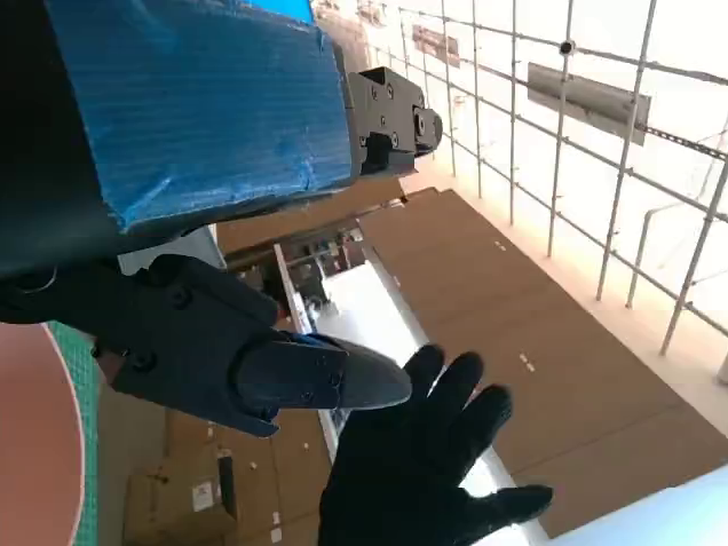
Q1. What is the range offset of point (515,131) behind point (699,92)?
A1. ~4.4 feet

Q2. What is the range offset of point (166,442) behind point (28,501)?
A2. ~6.7 feet

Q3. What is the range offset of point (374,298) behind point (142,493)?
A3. ~4.8 feet

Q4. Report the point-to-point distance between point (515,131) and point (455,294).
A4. ~4.9 feet

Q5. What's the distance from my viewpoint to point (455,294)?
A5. ~9.5 feet

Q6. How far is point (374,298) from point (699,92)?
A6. ~7.2 feet

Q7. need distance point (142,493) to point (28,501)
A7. ~6.3 feet

